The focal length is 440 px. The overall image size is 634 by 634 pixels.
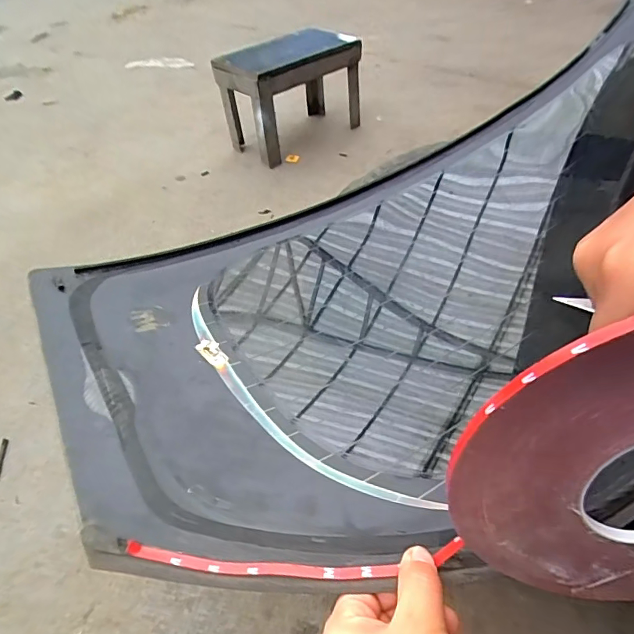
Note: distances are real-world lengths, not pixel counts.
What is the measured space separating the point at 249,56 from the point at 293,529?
105.9 centimetres

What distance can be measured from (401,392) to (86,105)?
1.595 m

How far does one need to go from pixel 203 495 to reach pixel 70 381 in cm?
14.1

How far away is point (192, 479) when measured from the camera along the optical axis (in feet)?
0.955

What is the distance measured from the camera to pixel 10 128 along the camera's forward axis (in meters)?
1.427

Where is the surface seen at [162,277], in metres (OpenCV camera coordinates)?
(-0.157, -0.040, 0.451)

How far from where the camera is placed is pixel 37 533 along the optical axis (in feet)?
1.730

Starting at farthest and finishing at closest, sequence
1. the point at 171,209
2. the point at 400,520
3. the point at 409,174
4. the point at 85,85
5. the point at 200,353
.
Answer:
the point at 85,85 → the point at 171,209 → the point at 409,174 → the point at 200,353 → the point at 400,520

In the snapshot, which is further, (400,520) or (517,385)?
(400,520)

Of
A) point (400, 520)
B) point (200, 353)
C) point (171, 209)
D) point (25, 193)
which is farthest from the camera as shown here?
point (25, 193)

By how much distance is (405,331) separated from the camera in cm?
36.0

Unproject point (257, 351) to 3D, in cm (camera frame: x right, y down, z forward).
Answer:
(-5.5, 3.2, 41.1)

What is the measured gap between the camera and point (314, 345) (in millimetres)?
383

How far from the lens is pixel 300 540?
10.58 inches

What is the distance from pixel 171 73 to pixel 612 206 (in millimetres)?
1620

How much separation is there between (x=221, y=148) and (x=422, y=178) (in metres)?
0.754

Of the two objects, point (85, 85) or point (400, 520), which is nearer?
point (400, 520)

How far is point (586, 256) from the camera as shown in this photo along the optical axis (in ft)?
0.615

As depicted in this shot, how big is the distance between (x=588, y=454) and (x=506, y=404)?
0.050 metres

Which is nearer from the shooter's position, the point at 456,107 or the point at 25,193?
the point at 25,193

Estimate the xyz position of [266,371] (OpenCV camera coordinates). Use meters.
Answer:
(-0.044, 0.048, 0.384)

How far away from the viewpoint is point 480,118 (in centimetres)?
126.2

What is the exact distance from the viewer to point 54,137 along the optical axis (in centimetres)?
133.1
